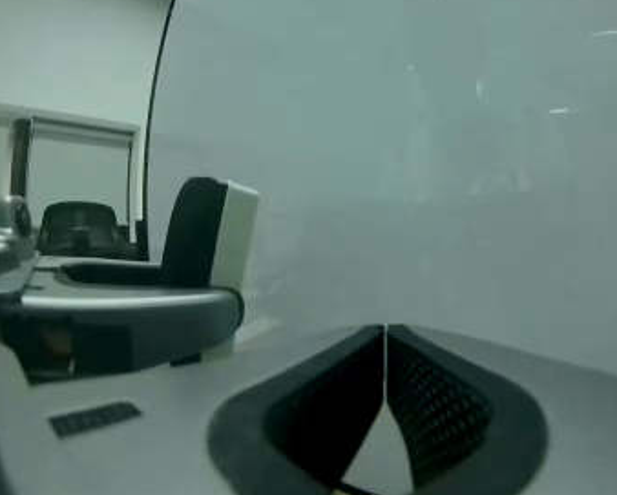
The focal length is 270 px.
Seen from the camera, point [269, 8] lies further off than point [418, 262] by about 7.3 cm.
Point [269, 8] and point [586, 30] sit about 32.6 cm from each other.
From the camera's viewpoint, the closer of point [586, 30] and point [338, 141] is point [586, 30].
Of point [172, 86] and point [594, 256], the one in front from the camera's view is point [594, 256].
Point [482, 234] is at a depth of 15.3 cm.
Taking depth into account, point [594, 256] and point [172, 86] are 59.4 cm apart.
